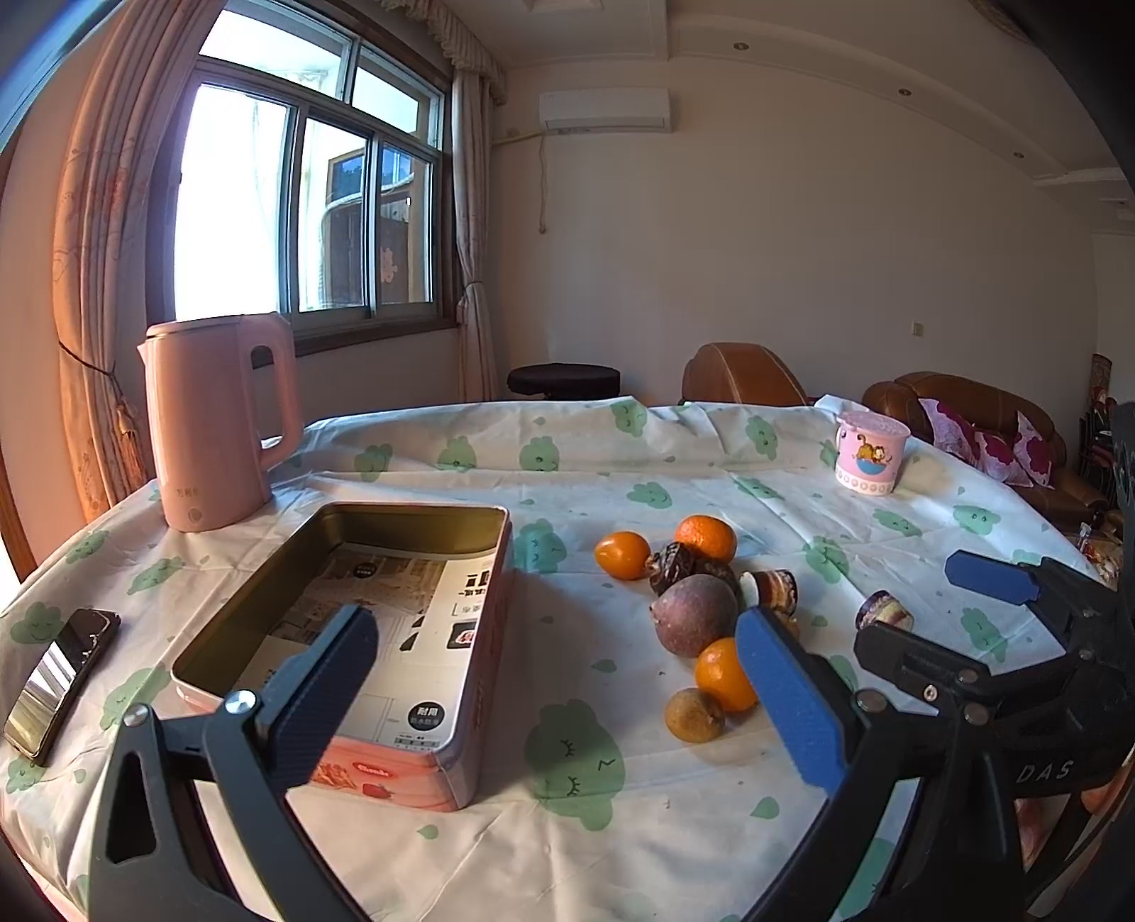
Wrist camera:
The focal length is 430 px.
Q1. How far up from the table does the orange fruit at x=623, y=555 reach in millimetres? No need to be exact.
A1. 26 mm.

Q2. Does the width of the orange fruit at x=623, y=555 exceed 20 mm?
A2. Yep.

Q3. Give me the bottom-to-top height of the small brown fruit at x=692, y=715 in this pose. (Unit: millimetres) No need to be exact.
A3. 21 mm.

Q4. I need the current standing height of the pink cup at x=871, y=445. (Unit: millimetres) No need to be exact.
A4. 79 mm.

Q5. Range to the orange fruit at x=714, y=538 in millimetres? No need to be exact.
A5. 290 mm.

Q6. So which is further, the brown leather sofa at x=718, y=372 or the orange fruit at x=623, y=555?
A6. The brown leather sofa.

